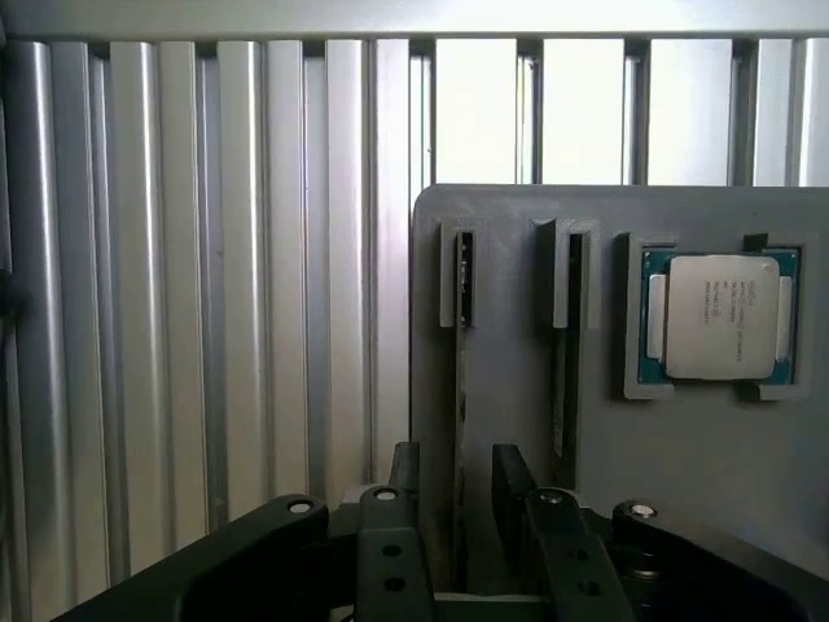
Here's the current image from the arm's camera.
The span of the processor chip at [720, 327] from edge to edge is 38 mm.
